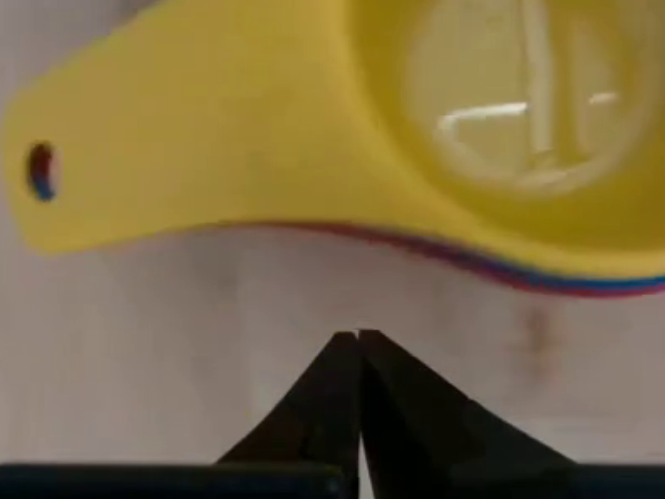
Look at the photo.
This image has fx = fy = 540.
(1) Distance from camera to the spot at (x=290, y=335): does it exceed 20 cm? Answer in JSON.
Solution: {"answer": false}
(2) What is the depth value of the spot at (x=116, y=56)? (Unit: centimeters) Answer in JSON.
Solution: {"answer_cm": 8.8}
(3) Tell me the distance from the camera to the spot at (x=484, y=36). (Unit: centimeters) Answer in JSON.
Solution: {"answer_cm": 12.8}
(4) Distance from camera: which is greater, the spot at (x=146, y=441) or the spot at (x=448, y=387)? Answer in JSON.
Solution: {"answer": "spot at (x=146, y=441)"}
(5) Camera distance of the spot at (x=464, y=64)? (Unit: centimeters) Answer in JSON.
Solution: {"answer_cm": 12.9}
(6) What's the spatial distance between the spot at (x=464, y=64) and the spot at (x=290, y=335)? (Unit: centimeters) Answer in JSON.
Solution: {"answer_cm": 7.8}
